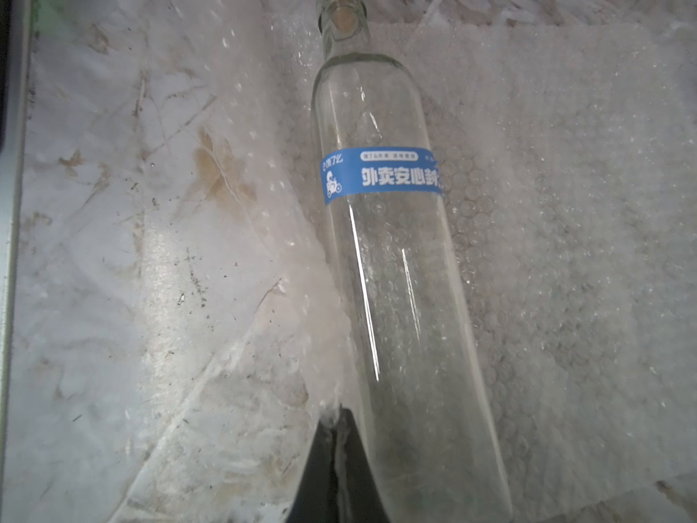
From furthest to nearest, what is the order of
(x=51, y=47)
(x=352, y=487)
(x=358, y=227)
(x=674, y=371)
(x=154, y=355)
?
(x=674, y=371), (x=51, y=47), (x=154, y=355), (x=358, y=227), (x=352, y=487)

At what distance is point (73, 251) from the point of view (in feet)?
0.50

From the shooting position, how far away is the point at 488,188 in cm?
20.6

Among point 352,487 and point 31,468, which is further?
point 31,468

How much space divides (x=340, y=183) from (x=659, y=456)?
246 mm

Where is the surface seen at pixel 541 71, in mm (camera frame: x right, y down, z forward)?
(153, -141, 238)

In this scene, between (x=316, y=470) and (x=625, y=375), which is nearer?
(x=316, y=470)

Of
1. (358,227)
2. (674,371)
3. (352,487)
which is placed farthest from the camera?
(674,371)

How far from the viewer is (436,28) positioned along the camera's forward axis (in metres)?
0.23

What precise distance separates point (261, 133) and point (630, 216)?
269mm

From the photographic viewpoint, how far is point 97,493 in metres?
0.13

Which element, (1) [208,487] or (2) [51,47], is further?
(2) [51,47]

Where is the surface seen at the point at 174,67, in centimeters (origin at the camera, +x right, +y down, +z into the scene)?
(-11.3, -11.8, 18.4)

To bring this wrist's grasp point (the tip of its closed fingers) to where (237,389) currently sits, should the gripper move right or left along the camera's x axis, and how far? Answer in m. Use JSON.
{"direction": "left", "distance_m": 0.055}

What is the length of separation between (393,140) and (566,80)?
20.6cm

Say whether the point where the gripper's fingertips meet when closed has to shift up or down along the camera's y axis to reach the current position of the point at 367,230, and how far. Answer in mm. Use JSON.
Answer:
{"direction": "up", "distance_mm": 62}

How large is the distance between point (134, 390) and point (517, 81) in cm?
31.9

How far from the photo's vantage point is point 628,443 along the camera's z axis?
0.606 feet

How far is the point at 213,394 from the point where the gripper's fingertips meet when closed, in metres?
0.09

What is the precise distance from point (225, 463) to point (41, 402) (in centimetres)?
9.3

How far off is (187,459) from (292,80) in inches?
8.56

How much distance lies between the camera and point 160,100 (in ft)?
0.58

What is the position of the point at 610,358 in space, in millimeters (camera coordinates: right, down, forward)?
(167, 58, 195)

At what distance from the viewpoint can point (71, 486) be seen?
13.1cm

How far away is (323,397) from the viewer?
159 mm

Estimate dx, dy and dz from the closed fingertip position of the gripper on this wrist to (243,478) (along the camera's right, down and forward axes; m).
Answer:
(-0.049, 0.051, 0.049)

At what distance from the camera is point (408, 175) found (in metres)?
0.13
